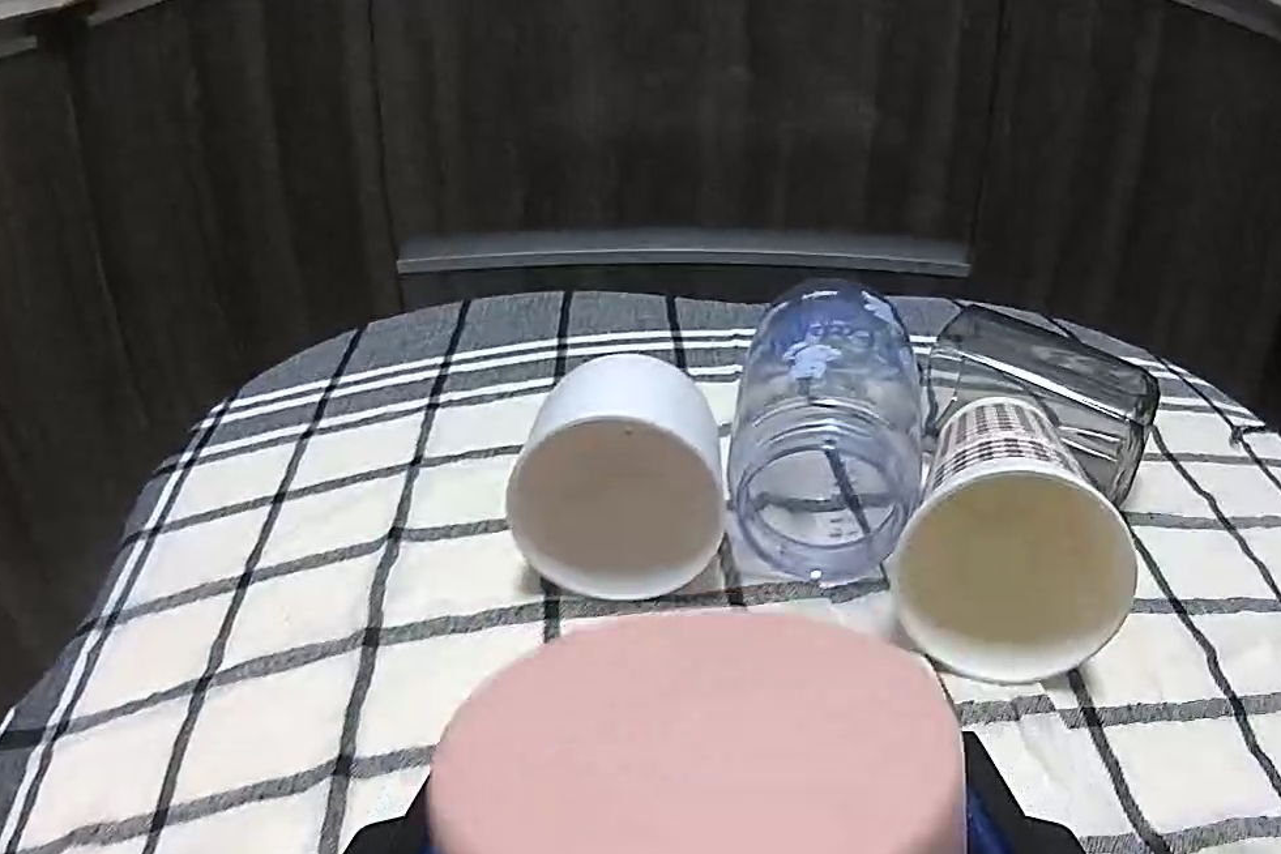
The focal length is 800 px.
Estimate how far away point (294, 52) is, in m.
0.59
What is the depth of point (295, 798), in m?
0.19
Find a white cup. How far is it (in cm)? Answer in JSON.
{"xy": [616, 477], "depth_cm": 24.0}
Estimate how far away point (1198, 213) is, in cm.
72.9
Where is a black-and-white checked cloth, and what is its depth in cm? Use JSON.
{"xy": [1277, 754], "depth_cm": 21.0}
